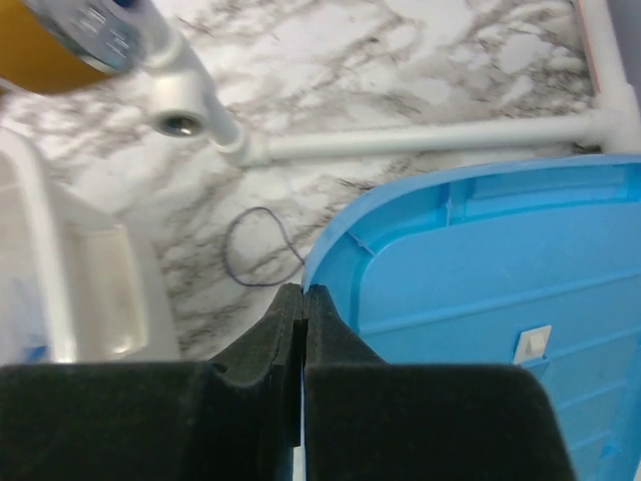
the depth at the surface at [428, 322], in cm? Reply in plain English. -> That's 16.7 cm.
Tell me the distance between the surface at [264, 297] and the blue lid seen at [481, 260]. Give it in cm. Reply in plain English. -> 25.0 cm or so.
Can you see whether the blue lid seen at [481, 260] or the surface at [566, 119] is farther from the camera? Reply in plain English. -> That's the surface at [566, 119].
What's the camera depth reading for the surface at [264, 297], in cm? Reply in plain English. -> I'd estimate 37.9 cm.
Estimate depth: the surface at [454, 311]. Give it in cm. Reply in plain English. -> Its depth is about 16.9 cm.
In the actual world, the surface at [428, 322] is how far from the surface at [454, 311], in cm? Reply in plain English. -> They're about 1.3 cm apart.
